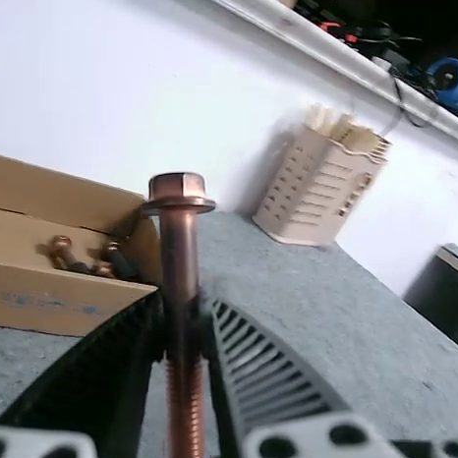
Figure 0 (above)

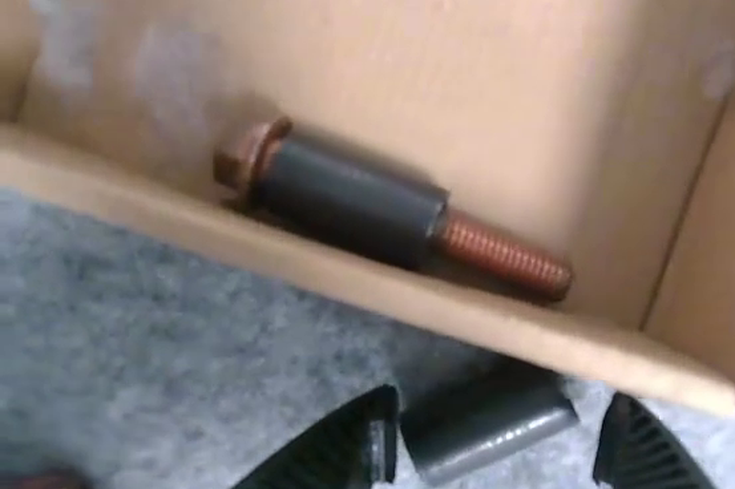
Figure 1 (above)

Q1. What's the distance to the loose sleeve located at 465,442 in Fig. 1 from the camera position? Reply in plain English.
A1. The photo places the loose sleeve located at 465,442 in Fig. 1 at a depth of 12.5 centimeters.

